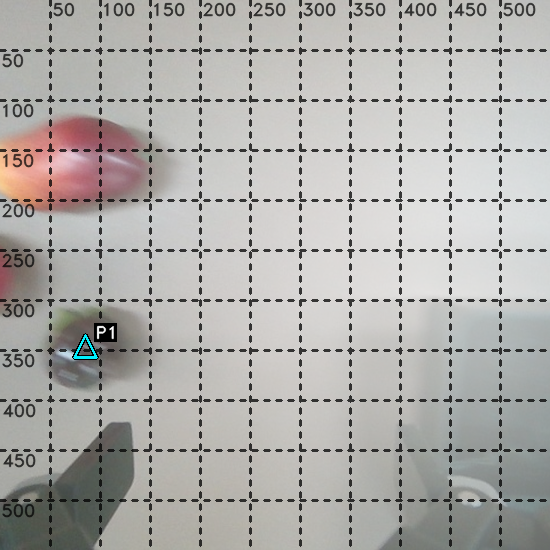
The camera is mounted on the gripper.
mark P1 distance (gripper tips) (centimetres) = 22
